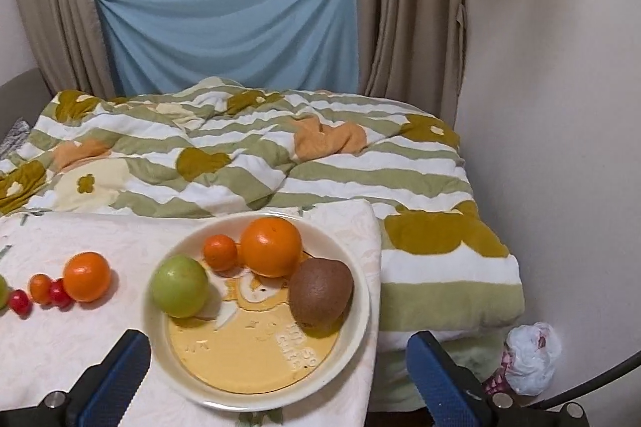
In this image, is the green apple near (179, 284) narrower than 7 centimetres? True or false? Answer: true
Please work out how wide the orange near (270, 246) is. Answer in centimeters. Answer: 5.7 centimetres
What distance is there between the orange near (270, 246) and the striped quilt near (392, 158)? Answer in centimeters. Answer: 61.8 centimetres
